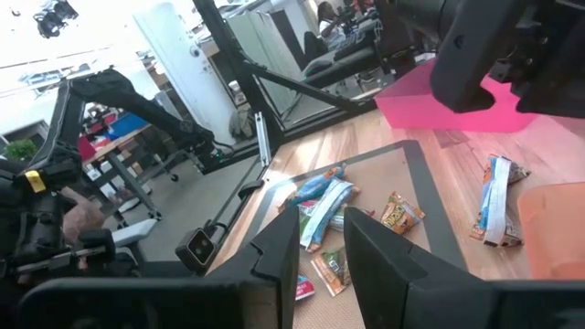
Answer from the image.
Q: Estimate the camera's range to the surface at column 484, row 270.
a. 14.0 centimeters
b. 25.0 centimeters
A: b
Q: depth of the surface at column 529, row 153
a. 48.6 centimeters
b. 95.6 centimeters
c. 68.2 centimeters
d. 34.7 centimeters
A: d
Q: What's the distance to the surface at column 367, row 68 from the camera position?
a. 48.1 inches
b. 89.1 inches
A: a
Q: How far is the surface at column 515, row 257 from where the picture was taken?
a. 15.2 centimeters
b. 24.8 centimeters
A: b
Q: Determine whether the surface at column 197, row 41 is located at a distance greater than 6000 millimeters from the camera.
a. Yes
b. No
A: b
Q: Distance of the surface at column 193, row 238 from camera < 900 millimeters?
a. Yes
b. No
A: a
